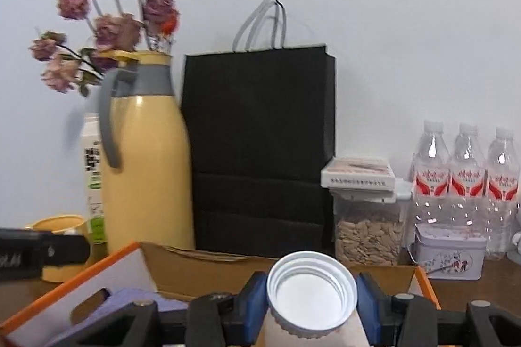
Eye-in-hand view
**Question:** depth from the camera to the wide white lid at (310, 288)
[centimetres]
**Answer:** about 12.5 cm

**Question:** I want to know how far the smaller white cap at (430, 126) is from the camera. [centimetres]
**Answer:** about 54.0 cm

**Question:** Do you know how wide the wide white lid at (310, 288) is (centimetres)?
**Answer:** about 3.1 cm

